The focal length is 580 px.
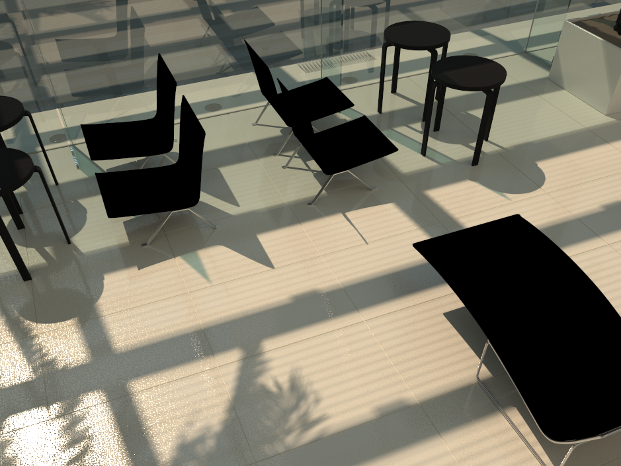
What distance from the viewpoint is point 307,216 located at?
5291 mm

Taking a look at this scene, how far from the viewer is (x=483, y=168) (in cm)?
587

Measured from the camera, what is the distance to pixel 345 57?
7.03 metres

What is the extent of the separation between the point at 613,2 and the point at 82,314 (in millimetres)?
7597

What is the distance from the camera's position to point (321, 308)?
4.36 metres

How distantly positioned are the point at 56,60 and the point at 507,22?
5179 millimetres

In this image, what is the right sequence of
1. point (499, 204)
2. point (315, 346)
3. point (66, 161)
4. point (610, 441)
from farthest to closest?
1. point (66, 161)
2. point (499, 204)
3. point (315, 346)
4. point (610, 441)

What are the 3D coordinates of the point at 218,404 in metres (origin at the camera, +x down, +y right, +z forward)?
(1.11, -0.61, 3.66)

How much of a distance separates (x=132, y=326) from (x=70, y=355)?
0.48 m

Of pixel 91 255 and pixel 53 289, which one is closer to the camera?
pixel 53 289

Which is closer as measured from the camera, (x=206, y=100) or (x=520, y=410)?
(x=520, y=410)

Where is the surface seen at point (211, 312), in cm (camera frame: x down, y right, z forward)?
(60, -75, 434)

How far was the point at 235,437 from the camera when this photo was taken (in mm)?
3456

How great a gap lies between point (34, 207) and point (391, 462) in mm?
4049

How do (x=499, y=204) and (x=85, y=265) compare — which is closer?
(x=85, y=265)

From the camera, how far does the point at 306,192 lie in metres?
5.59

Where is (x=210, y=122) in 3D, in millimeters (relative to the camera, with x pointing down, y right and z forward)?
(-1173, -1093, 6669)

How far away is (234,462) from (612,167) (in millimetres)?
4680

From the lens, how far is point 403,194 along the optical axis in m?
5.53

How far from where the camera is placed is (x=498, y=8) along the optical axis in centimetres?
747

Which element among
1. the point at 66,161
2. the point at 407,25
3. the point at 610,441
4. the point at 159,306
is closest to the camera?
the point at 610,441

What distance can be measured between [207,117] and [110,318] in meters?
3.11

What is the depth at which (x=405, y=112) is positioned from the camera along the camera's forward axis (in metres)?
6.78
